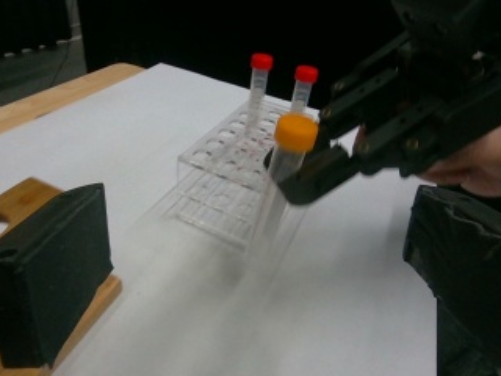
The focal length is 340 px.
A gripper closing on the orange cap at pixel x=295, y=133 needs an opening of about 2.1 centimetres.
